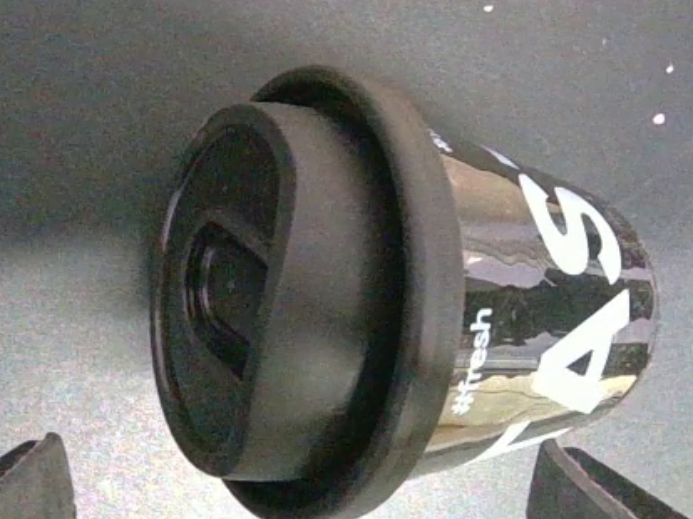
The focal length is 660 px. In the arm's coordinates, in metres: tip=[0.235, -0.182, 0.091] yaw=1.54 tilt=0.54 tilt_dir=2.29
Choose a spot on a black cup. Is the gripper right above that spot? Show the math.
Black cup: at (387, 305)
Where the gripper would land: (302, 478)
Error right in the image ≈ 0.011 m
Error up in the image ≈ 0.026 m
Image right, in the arm's axes = (cos(yaw), sin(yaw)) = (cos(1.54), sin(1.54)) = (0.031, 1.000)
Image up, in the arm's axes = (-sin(yaw), cos(yaw)) = (-1.000, 0.031)
Move = error right · image right + error up · image up = 0.011 · (0.031, 1.000) + 0.026 · (-1.000, 0.031) = (-0.026, 0.012) m
Target = tip + move = (0.235, -0.182) + (-0.026, 0.012) = (0.209, -0.170) m
Distance to move = √((-0.026)² + 0.012²) = 0.029 m
Lined up (within 0.02 m)? 0.029 ≥ 0.02, so no
